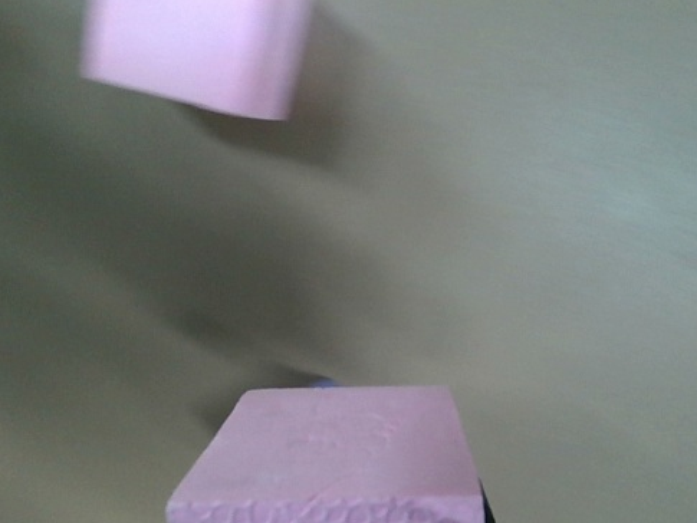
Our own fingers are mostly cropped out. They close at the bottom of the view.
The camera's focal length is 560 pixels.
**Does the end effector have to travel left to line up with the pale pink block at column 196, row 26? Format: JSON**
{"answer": true}

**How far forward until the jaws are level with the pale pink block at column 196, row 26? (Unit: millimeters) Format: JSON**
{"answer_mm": 60}

